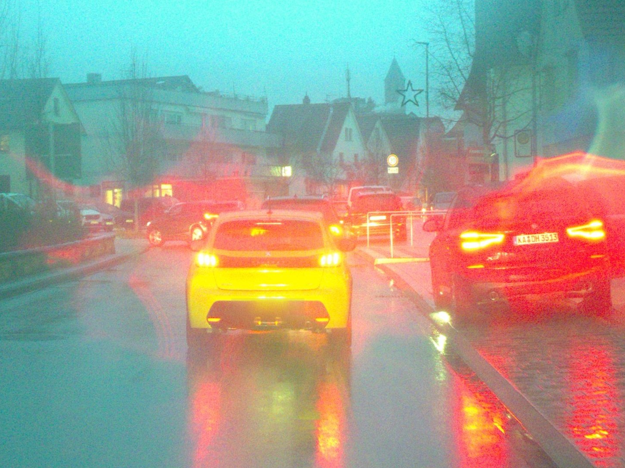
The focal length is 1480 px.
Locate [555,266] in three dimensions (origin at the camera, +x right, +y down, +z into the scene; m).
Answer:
(2.78, 0.37, 17.06)

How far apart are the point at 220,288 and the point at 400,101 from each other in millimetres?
63242

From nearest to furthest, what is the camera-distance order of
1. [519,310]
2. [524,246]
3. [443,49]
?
[524,246] → [519,310] → [443,49]

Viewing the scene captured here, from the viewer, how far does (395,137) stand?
7740cm

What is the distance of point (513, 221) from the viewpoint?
56.0 ft

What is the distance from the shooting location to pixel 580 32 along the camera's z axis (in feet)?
125

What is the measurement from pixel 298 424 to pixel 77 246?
66.1 feet

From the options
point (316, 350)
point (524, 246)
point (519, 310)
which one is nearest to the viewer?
point (316, 350)

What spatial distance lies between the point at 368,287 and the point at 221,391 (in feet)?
5.79

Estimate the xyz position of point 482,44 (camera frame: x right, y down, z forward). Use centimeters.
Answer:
(258, -286, 2257)

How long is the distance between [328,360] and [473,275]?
3.27 m

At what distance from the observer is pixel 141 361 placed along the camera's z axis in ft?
45.6

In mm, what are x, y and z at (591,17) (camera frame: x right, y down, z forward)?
(6820, -5253, 36389)

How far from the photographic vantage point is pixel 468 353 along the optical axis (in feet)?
48.8

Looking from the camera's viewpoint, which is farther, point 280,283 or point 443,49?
point 443,49

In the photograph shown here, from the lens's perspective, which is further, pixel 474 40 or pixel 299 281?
pixel 474 40

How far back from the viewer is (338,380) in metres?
14.6

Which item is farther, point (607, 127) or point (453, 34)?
point (607, 127)

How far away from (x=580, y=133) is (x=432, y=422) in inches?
1145

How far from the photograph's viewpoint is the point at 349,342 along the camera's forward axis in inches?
576

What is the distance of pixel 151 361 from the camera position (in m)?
14.0

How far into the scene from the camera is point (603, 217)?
17.1 m

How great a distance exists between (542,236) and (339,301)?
3.53 m
